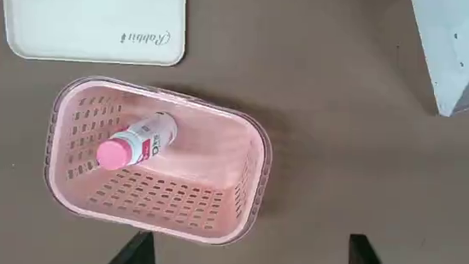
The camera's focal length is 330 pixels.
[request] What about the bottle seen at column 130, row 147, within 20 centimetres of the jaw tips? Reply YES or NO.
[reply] NO
